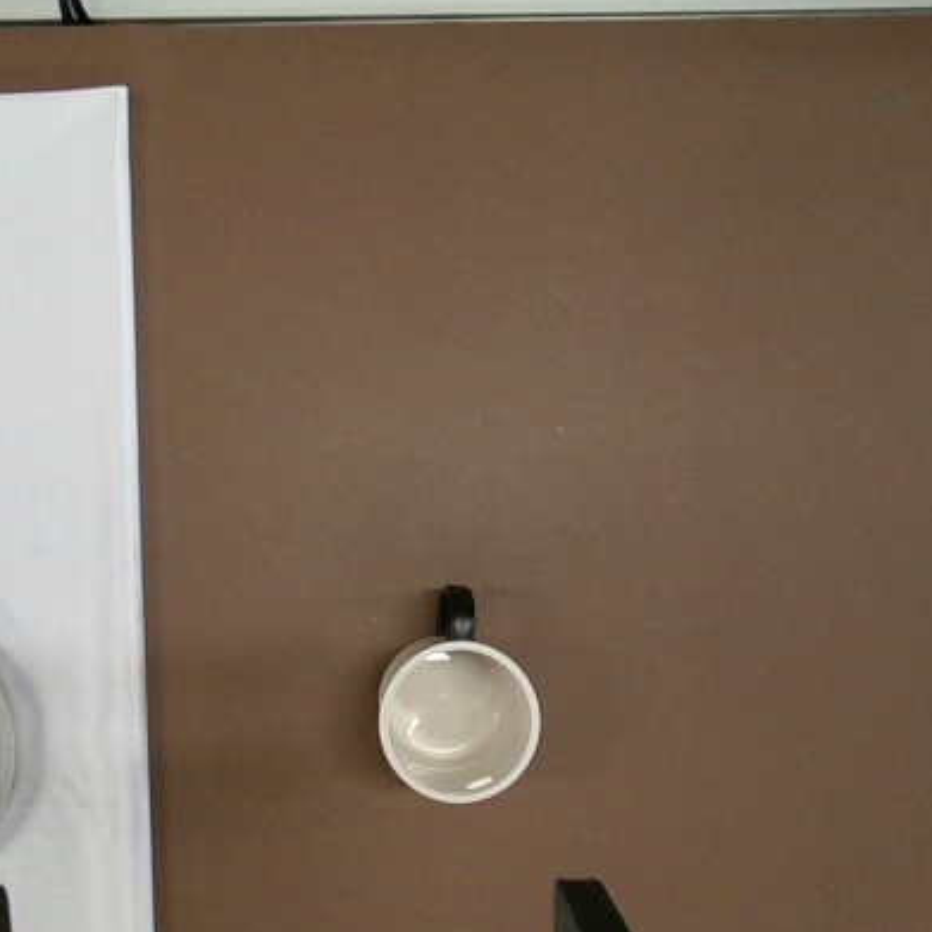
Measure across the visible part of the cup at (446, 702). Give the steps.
Actual size ≈ 10.3 cm
Endpoints: (409, 646), (502, 787)
Size in pixels = sqrt((502 - 409)^2 + (787 - 646)^2) = 169 px
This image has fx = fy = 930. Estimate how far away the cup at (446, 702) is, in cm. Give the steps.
Distance = focal length * actual size / size in pixels = 930 * 10.3 / 169 = 56.7 cm
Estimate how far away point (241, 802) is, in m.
0.628
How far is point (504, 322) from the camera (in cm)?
62.3
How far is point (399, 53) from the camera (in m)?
0.620
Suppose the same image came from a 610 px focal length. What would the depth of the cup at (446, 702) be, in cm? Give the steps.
Distance = focal length * actual size / size in pixels = 610 * 10.3 / 169 = 37.2 cm
